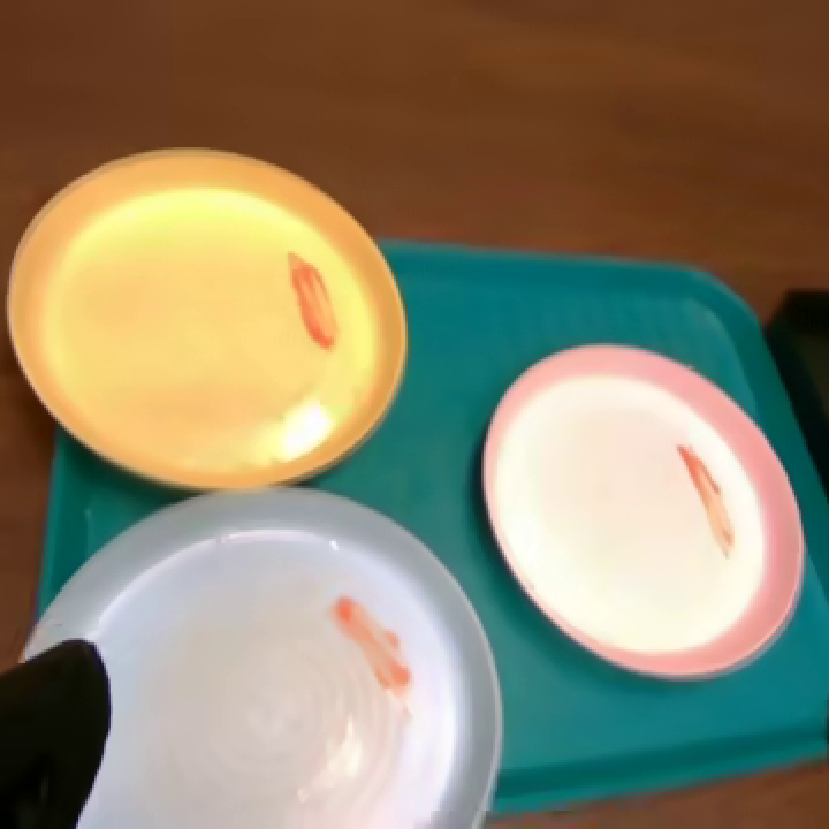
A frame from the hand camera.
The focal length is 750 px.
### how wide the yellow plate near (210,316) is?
About 0.184 meters

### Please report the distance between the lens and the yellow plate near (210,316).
About 0.382 meters

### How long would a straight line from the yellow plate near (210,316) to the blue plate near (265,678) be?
About 0.182 meters

